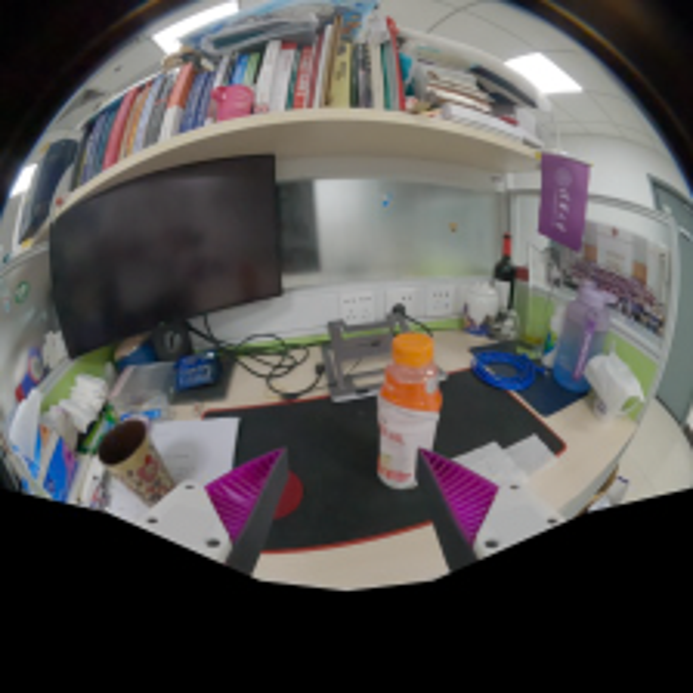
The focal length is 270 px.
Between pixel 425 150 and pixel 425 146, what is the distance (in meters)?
0.024

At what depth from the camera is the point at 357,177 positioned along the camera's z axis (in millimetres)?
554

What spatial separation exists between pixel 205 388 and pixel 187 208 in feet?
1.212

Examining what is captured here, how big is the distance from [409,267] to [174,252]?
562 millimetres

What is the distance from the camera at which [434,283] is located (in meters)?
0.681

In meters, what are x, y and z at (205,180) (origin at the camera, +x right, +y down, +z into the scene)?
(-0.276, -0.318, 0.395)

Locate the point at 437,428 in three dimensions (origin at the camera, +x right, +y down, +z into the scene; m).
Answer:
(0.141, 0.132, 0.396)

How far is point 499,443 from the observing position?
0.343 m

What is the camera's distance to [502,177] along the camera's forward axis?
568 millimetres

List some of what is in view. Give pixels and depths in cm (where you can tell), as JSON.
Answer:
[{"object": "dark monitor", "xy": [162, 255], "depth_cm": 40.8}, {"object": "cluttered white desk", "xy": [580, 447]}, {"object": "dark mat", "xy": [341, 512], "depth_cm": 27.7}, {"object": "packed bookshelf", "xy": [295, 78]}]

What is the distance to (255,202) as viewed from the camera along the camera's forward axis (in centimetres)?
46.7

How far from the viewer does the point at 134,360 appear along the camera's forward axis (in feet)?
1.625

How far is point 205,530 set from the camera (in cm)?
6.2

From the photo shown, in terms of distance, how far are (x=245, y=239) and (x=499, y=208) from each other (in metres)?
0.701

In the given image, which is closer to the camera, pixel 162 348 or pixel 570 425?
pixel 570 425

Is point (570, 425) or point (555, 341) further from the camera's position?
point (555, 341)

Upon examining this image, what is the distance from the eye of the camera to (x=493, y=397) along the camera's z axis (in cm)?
44.7

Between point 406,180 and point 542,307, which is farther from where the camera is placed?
point 406,180
